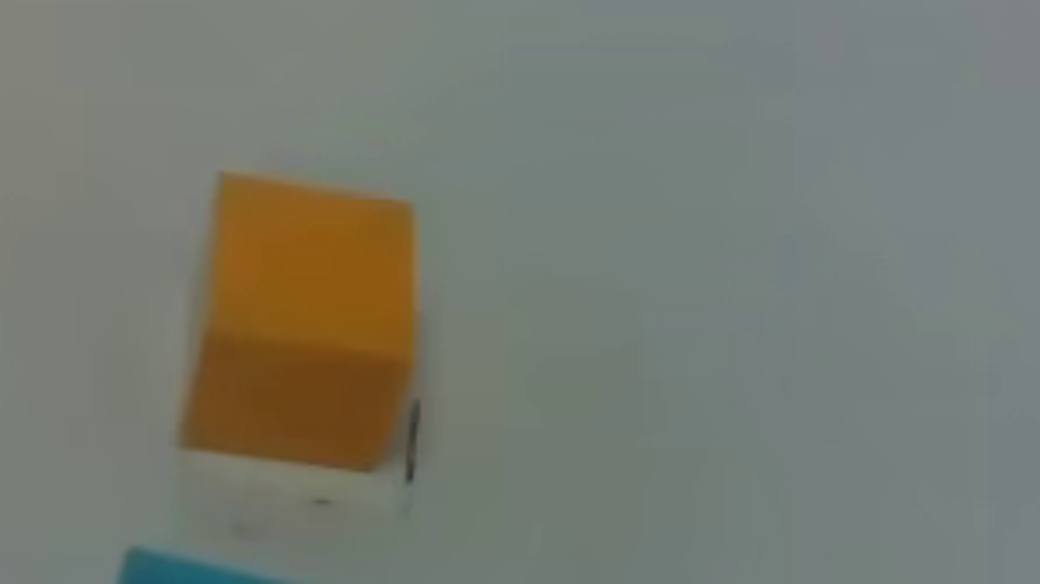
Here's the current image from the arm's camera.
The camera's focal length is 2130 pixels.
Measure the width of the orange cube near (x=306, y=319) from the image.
About 1.6 inches across.

